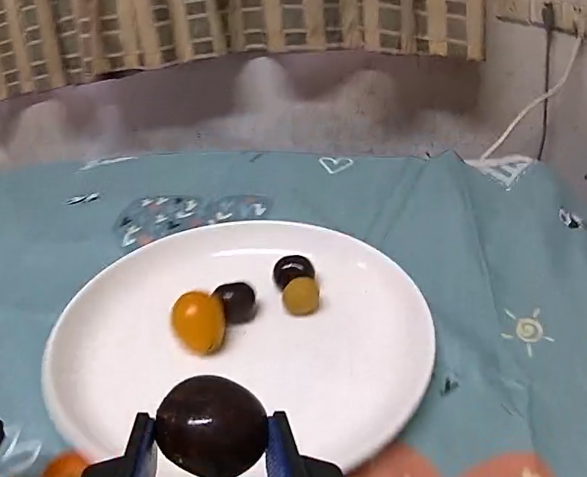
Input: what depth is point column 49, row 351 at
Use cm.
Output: About 26.1cm.
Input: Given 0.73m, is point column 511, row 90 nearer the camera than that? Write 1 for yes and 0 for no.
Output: 0
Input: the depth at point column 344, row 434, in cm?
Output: About 23.5cm.
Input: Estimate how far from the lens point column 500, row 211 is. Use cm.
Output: About 44.3cm.
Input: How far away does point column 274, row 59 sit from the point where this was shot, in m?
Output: About 0.984m.
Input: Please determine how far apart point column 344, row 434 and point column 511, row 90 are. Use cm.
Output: About 97.9cm.
